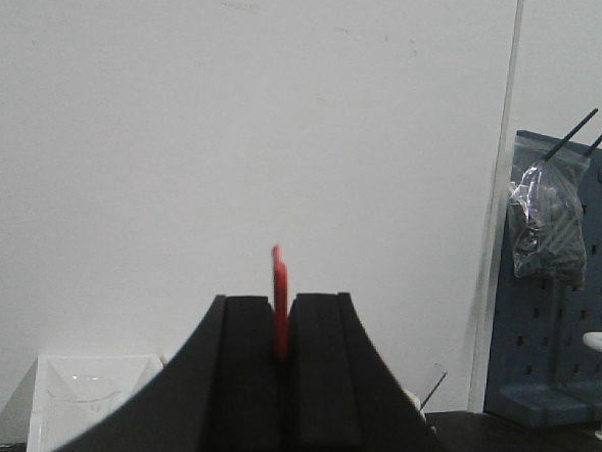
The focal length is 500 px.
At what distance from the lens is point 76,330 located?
687mm

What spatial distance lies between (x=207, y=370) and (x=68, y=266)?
2.168 feet

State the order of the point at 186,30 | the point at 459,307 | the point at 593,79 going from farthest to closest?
the point at 593,79
the point at 459,307
the point at 186,30

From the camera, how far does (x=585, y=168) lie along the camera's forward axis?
1.060 meters

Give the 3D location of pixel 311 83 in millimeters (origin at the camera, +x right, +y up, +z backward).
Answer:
(16, 233, -817)

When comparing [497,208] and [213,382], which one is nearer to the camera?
[213,382]

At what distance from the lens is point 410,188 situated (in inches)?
36.48

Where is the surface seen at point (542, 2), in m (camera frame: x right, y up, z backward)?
(0.487, 0.453, -1.029)

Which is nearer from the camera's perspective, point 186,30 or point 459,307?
point 186,30

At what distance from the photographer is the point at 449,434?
91.0 cm

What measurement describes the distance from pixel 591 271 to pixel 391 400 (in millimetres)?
1207

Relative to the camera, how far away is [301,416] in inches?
3.12

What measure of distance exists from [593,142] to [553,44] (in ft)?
0.780

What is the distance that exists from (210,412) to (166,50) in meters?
0.712

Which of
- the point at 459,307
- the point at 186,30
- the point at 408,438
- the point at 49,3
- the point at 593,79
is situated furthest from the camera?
the point at 593,79

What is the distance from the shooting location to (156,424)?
0.073m

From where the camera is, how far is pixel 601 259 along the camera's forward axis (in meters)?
1.137

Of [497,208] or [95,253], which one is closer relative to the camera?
[95,253]

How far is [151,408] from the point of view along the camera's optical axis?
7.7 centimetres

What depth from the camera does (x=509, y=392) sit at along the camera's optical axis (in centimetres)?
100.6

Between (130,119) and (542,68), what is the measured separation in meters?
0.829

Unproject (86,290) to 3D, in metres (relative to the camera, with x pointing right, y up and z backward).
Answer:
(-0.294, -0.089, -0.688)

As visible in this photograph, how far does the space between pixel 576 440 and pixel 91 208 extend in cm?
91.7
